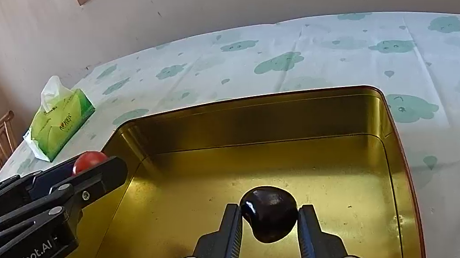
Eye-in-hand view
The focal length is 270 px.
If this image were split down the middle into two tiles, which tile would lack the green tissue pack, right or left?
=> right
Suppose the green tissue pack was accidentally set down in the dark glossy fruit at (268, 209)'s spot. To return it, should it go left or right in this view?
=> left
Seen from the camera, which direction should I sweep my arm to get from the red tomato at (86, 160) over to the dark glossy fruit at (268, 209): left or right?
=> right
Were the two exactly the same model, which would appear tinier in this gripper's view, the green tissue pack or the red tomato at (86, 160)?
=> the green tissue pack
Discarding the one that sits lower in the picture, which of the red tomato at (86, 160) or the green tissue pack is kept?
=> the green tissue pack
